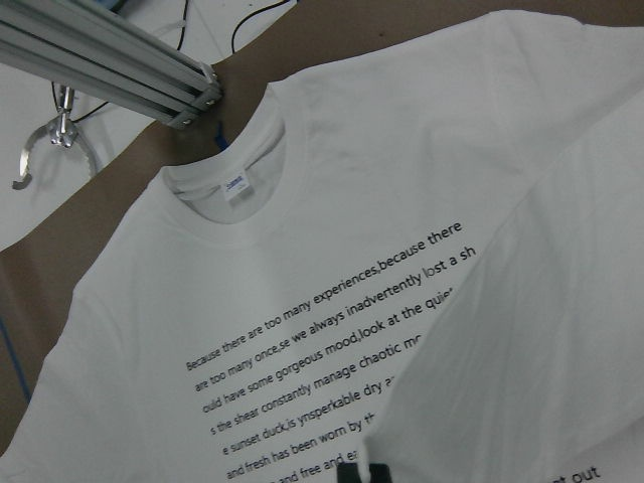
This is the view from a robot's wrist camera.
camera depth of the spot at pixel (511, 173): 14.5 inches
true distance the spot at pixel (511, 173) to the spot at pixel (250, 163): 9.4 inches
dist the spot at pixel (558, 171) to the spot at pixel (573, 291): 3.2 inches
3D dist the spot at pixel (324, 18) to the spot at pixel (459, 155): 7.2 inches
